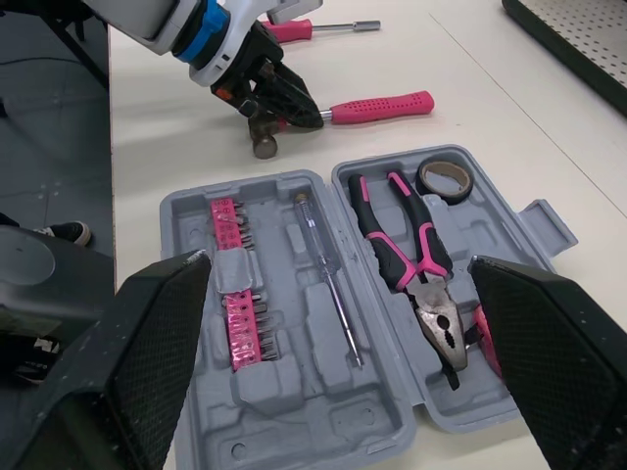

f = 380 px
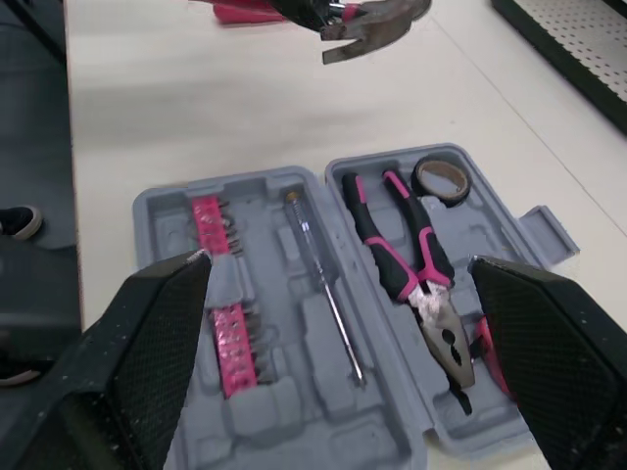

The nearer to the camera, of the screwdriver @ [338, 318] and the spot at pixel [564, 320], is the spot at pixel [564, 320].
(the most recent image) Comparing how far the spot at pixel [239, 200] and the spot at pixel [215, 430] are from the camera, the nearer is the spot at pixel [215, 430].
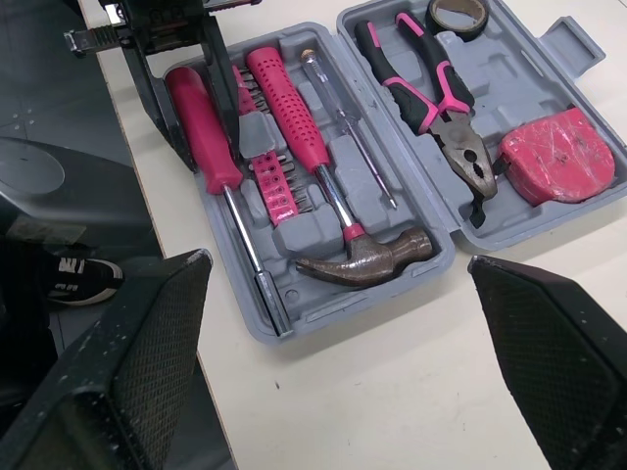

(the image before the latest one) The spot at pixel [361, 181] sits 0.279 m from the camera.
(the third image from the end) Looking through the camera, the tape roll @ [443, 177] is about 0.313 m away.
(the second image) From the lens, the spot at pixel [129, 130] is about 0.305 m away.
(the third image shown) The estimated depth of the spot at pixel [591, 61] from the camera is 0.241 m.
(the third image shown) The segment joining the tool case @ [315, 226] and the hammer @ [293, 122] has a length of 0.072 m.
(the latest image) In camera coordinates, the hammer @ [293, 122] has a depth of 0.243 m.
